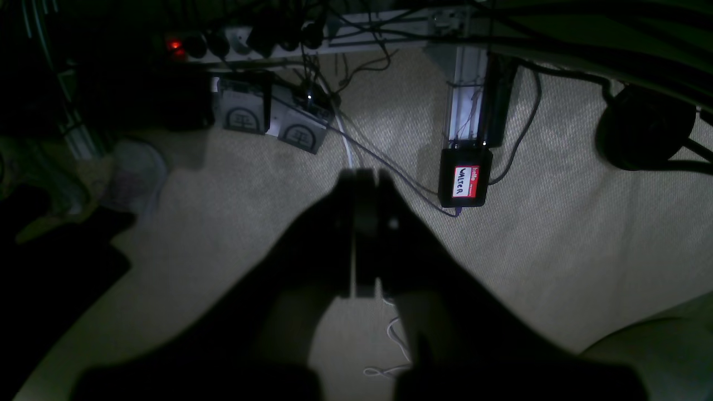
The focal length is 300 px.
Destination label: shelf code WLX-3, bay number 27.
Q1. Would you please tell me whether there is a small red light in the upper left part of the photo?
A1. Yes, there is.

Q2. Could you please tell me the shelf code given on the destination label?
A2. WLX-3

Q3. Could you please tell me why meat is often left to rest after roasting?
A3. Resting helps the meat keep more of its juices when it is sliced.

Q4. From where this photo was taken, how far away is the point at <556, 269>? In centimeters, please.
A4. approx. 88.0 cm

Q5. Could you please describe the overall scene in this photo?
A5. The photo looks over a dim area with a plain greyish-beige surface, with metal bars and many dark cables running across the top. Large black gripper parts fill the bottom centre. Some small devices are attached near the bars, and a shoe can be seen on the left.

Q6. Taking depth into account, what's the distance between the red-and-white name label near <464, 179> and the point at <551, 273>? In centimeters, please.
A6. approx. 46.6 cm

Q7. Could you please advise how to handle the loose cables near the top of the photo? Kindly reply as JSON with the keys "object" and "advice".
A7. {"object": "loose cables", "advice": "Move them gently, avoid pulling on their connections, and keep them clear of the gripper."}

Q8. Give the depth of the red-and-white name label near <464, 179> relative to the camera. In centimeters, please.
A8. approx. 68.5 cm

